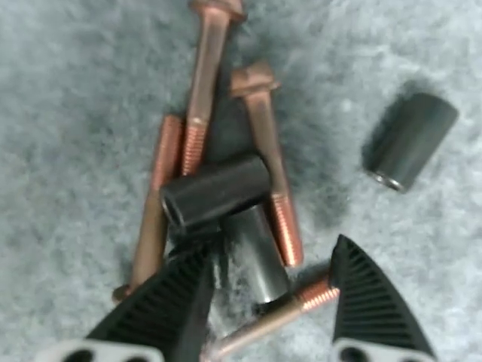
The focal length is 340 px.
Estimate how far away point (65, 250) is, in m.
0.121
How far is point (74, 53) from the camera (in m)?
0.114
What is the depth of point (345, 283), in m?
0.098
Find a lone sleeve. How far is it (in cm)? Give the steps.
Location: (410, 140)
Edges: (377, 181), (435, 96)
Size in pixels = √((435 - 377)² + (181 - 96)²) = 103 px
Actual size ≈ 3.4 cm
Distance = focal length × actual size / size in pixels = 340 × 3.4 / 103 = 11.2 cm
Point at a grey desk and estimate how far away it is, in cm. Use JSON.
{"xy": [68, 90], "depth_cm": 11.5}
